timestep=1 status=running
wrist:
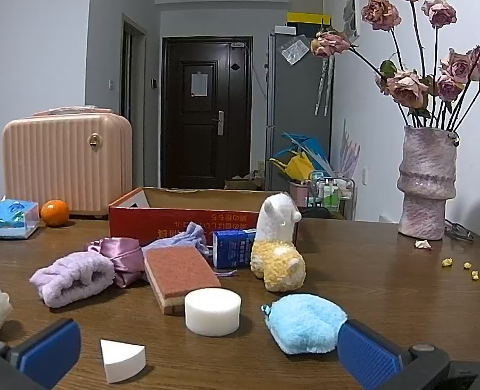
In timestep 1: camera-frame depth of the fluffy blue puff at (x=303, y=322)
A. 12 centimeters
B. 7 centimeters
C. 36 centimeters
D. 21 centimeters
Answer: C
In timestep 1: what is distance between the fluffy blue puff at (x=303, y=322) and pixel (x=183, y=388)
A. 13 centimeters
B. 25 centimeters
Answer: A
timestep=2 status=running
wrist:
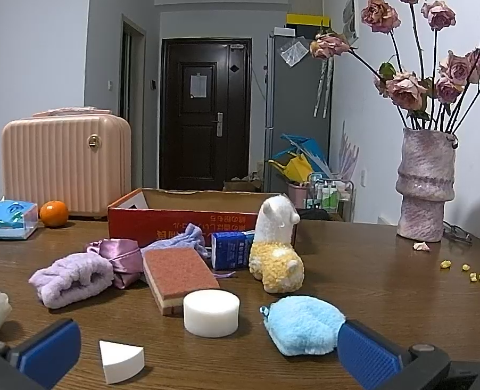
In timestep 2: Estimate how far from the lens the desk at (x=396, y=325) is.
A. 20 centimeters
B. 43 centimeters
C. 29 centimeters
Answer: B
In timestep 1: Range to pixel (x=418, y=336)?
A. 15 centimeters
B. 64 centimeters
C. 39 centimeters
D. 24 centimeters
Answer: C
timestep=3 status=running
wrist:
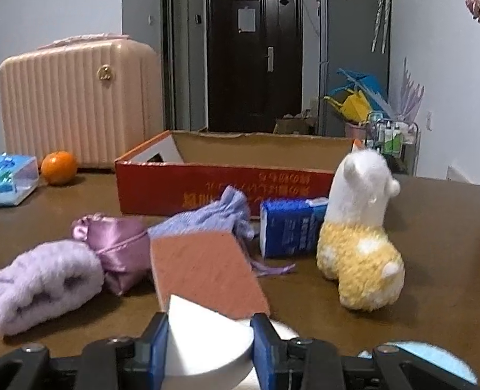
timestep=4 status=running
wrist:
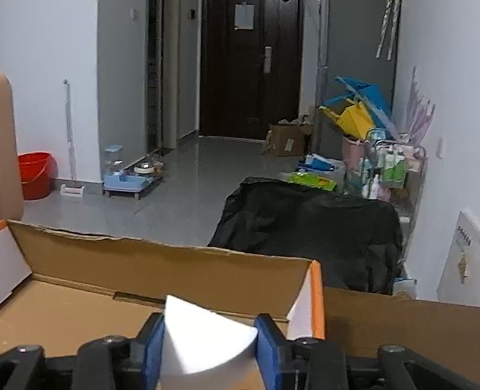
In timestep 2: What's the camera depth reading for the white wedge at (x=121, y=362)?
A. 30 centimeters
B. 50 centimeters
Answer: A
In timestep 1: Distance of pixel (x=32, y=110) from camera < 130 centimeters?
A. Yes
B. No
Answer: B
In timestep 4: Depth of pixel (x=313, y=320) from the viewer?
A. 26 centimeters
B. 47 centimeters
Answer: A
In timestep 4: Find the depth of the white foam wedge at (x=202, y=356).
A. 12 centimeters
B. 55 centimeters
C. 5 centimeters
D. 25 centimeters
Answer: A
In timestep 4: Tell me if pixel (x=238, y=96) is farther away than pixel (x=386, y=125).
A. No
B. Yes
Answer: B
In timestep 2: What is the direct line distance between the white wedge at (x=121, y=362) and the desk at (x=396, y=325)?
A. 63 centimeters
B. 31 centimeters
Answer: B
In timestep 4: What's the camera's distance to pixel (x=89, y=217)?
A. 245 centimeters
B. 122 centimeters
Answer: A
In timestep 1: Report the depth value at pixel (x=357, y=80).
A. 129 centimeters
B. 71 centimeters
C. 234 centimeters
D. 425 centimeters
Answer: C
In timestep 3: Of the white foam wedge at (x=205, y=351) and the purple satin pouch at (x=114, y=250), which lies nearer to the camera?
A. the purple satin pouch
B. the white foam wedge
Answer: B
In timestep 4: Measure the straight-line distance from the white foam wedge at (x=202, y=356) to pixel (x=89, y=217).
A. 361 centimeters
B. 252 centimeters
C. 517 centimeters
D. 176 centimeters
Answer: B
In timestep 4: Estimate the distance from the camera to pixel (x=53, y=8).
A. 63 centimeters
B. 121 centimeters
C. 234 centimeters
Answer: C
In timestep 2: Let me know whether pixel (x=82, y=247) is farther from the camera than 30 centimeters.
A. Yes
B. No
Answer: A
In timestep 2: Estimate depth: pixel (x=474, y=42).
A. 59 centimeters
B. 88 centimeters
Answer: B
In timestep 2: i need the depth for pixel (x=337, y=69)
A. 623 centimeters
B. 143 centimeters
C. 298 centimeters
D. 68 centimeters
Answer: C
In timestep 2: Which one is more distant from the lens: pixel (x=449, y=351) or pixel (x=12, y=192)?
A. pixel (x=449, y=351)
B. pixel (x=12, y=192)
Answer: B
